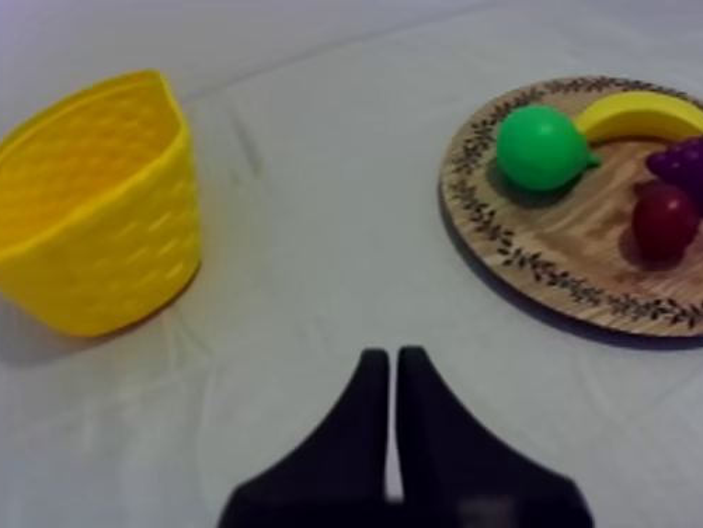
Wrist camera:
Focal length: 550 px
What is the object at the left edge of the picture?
A yellow woven-textured basket.
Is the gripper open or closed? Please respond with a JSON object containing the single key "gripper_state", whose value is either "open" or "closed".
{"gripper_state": "closed"}
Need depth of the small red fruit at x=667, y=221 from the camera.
approximately 320 millimetres
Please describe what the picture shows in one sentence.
The picture shows a dark gripper above a pale, cloth-like surface, with a yellow woven-textured basket on the left and a round wooden board holding several colourful toy-like fruits on the right.
